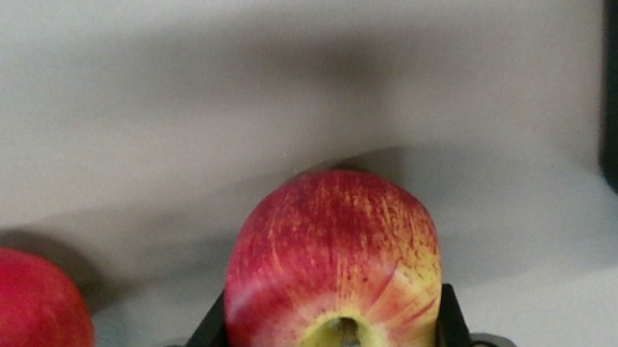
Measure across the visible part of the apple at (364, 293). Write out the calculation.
Real span ≈ 6.1 cm
Opposite edges: (224, 293), (440, 293)
Span in the image = 440 - 224 = 216 px
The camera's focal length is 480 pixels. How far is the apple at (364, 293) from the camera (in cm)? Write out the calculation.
Distance = focal length * real span / span in the image = 480 * 6.1 / 216 = 13.6 cm
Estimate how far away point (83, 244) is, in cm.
17.9
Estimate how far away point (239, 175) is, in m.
0.178
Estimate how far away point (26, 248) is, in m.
0.175
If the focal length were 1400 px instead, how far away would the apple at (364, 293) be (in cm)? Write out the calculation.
Distance = focal length * real span / span in the image = 1400 * 6.1 / 216 = 39.5 cm
